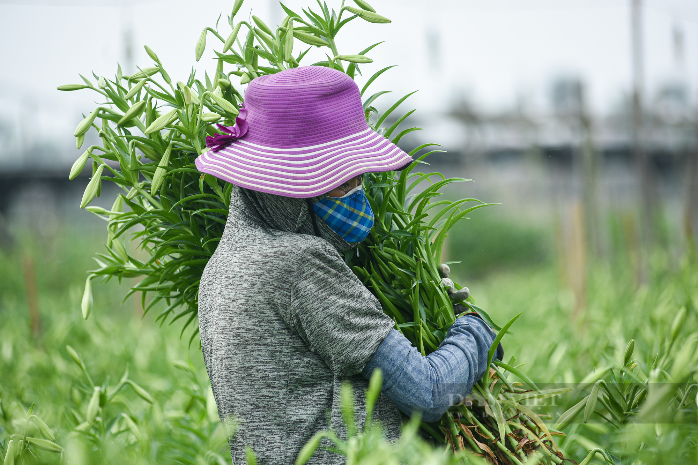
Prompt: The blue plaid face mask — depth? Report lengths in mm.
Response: 1204 millimetres

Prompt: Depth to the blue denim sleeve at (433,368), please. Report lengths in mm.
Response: 1149 millimetres

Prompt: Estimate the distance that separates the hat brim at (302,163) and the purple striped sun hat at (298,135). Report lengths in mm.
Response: 58 millimetres

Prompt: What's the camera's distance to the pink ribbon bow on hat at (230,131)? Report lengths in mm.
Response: 1251 millimetres

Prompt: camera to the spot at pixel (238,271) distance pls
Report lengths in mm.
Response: 1143 millimetres

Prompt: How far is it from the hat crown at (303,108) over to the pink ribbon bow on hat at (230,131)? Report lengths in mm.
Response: 158 millimetres

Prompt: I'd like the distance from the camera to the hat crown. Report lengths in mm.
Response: 1180 millimetres

